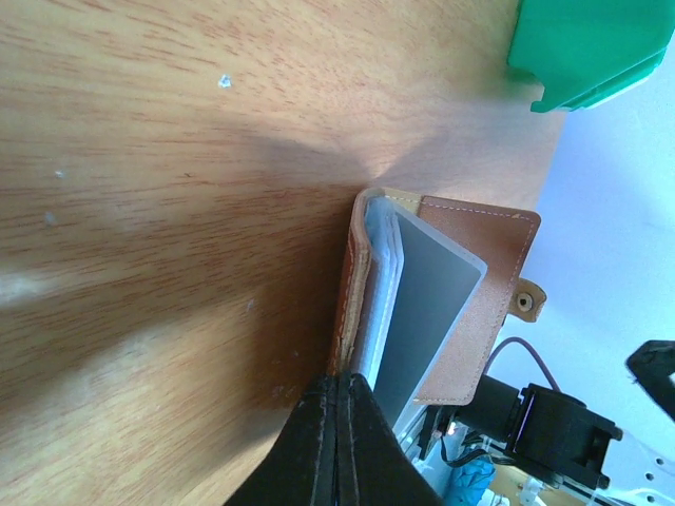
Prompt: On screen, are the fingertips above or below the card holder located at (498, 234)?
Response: Below

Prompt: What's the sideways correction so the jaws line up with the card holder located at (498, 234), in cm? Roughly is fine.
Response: Right: 7 cm

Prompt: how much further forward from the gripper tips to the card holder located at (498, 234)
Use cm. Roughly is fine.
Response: 10 cm

